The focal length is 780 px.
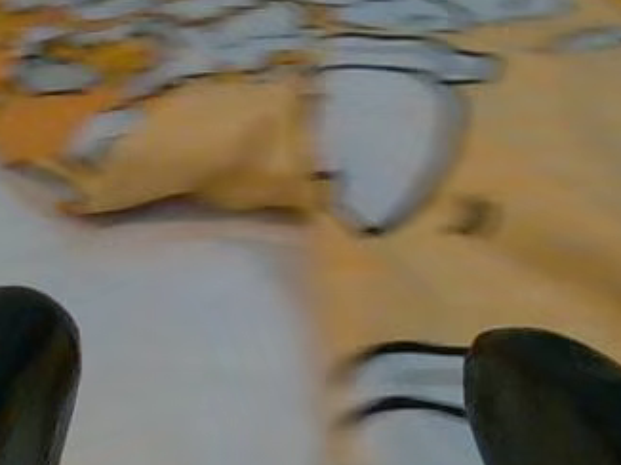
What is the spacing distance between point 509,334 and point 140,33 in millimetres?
712

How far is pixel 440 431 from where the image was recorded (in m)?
0.305

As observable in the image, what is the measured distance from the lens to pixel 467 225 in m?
0.388

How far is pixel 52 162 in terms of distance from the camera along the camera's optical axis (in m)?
0.519

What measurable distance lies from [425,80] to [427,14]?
322 millimetres

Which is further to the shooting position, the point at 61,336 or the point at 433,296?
the point at 433,296

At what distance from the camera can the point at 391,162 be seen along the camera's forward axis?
16.08 inches

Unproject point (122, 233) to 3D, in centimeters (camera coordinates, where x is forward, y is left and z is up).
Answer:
(45.7, 11.2, -0.1)

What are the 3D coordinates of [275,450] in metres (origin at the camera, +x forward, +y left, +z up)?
(0.319, 0.015, -0.090)

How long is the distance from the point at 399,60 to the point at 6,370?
16.02 inches

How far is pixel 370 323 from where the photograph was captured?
341 millimetres

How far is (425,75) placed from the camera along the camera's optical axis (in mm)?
447

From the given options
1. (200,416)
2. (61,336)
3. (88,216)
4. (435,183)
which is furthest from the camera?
(88,216)

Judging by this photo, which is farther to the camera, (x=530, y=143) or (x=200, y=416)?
(x=530, y=143)

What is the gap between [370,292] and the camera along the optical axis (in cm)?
35.7

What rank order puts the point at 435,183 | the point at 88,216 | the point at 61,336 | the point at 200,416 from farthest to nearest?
1. the point at 88,216
2. the point at 435,183
3. the point at 200,416
4. the point at 61,336

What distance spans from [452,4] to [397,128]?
0.376 m

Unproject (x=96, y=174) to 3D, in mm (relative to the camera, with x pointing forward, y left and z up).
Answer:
(476, 133, 36)

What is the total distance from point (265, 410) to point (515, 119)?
20.1 centimetres

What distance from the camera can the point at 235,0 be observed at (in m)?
0.847

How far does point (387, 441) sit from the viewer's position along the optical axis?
0.982ft

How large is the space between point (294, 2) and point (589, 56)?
1.360 feet

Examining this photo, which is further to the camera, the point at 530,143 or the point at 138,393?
the point at 530,143
